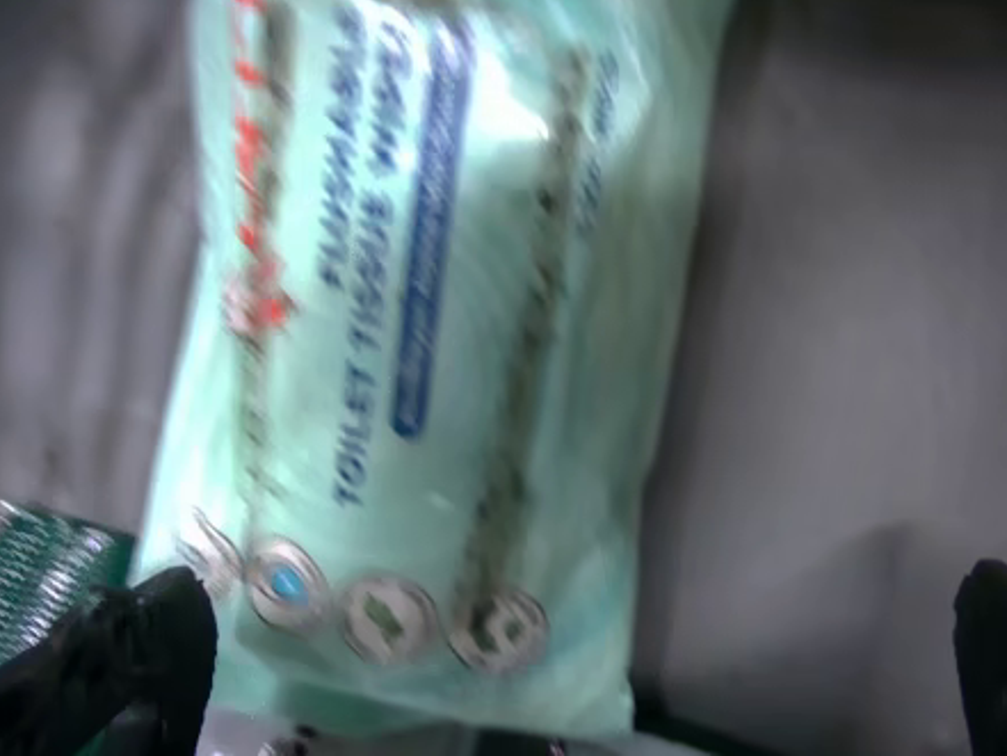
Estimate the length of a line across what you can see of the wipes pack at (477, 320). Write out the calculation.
Physical span ≈ 6.9 cm
Edge pixels: (197, 294), (674, 339)
Span in pixels = √((674 - 197)² + (339 - 294)²) = 479 px
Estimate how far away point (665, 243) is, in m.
0.097
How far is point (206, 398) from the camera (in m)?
0.104
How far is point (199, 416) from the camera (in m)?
0.105
